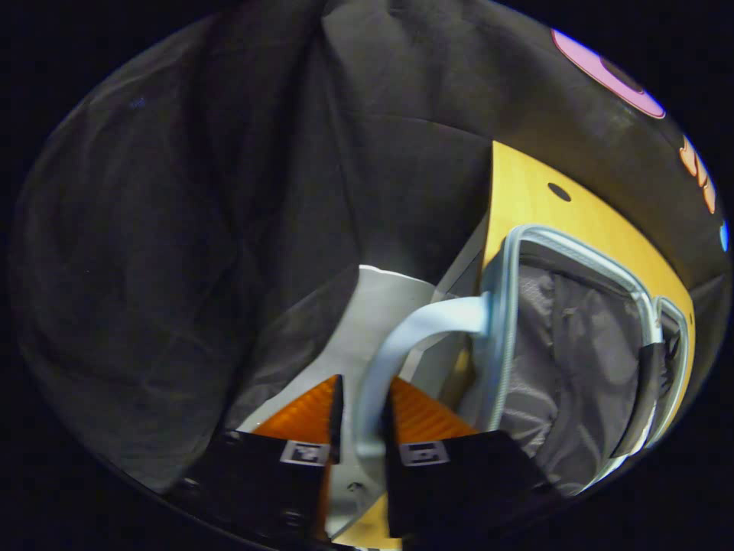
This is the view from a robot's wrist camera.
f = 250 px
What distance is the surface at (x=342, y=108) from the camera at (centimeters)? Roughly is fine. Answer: Looking through the camera, the surface at (x=342, y=108) is about 38 centimeters away.
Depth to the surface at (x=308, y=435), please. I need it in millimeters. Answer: In camera coordinates, the surface at (x=308, y=435) has a depth of 72 millimeters.
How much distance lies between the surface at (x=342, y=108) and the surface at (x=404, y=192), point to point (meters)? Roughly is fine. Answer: The estimated distance from the surface at (x=404, y=192) to the surface at (x=342, y=108) is 0.28 meters.
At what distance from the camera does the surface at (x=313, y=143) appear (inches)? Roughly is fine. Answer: The z-distance from the camera to the surface at (x=313, y=143) is 16 inches.
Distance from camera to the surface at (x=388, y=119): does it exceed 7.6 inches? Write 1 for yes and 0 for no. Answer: 1
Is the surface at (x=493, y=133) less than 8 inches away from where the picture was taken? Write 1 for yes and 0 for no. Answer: 0
